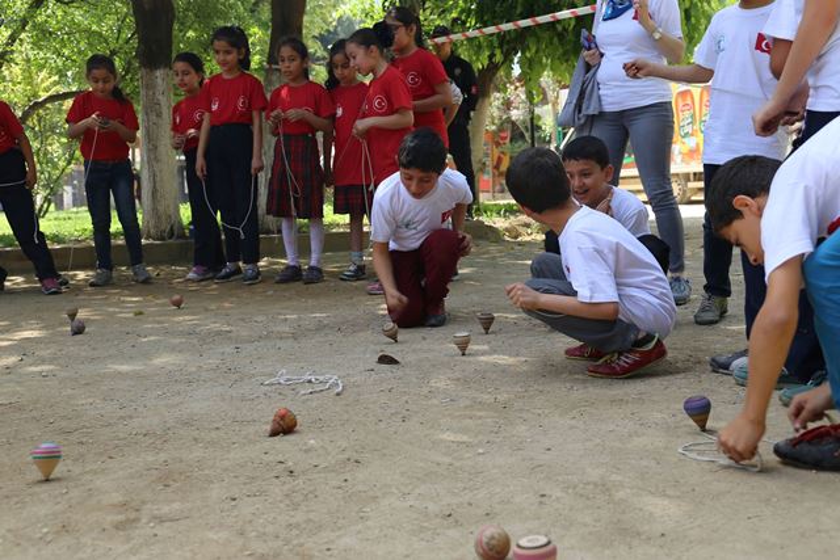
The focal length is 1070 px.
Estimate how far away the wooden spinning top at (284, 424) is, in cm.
375.2
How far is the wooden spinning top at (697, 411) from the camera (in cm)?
343.8
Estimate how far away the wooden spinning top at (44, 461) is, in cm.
332.2
